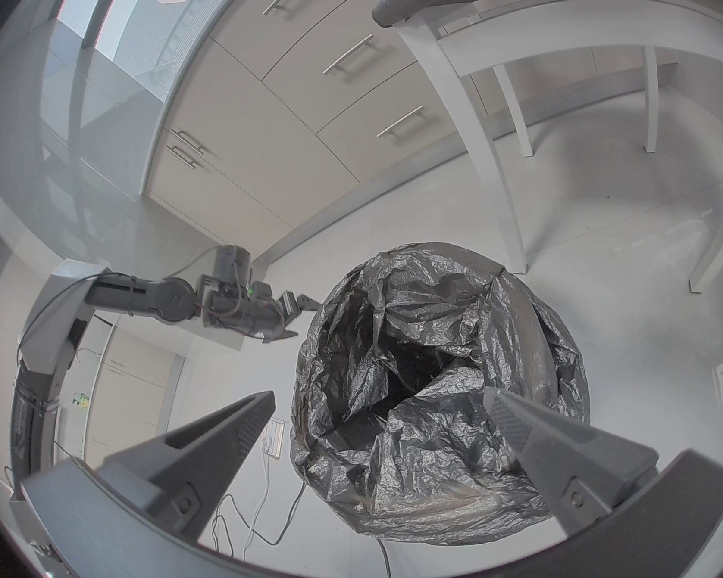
what is distance between the spot at pixel [364, 321] and the spot at pixel [423, 325]
[m]
Answer: 0.077 m.
How much further from the lens than the spot at pixel [364, 321] is the spot at pixel [234, 345]? [m]
Answer: 0.729 m.
Please report the distance between the lens and the spot at pixel [374, 102]. [m]
Answer: 0.486 m.
Camera-to-spot at pixel [423, 325] range? [m]
Answer: 0.207 m.
Report the depth value at the spot at pixel [569, 348]. [m]
Answer: 0.112 m.
